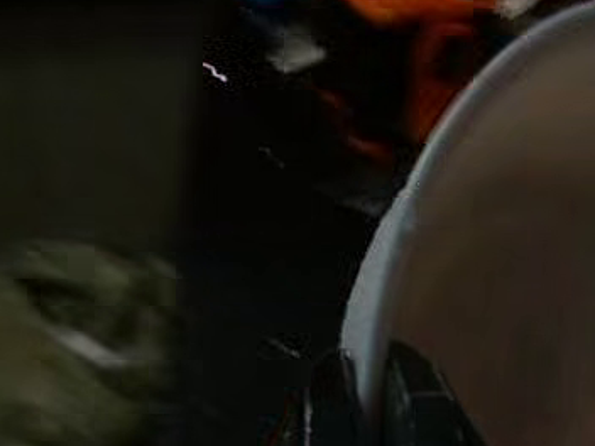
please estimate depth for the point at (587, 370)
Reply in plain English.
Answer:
155 millimetres from the camera.
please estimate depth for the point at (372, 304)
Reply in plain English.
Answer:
Approximately 91 millimetres.
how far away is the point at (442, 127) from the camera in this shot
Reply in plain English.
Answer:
93 millimetres, roughly.
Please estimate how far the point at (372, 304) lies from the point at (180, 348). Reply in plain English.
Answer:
I'd say 239 millimetres.
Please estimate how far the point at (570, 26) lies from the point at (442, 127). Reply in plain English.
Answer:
About 31 millimetres, straight-line.
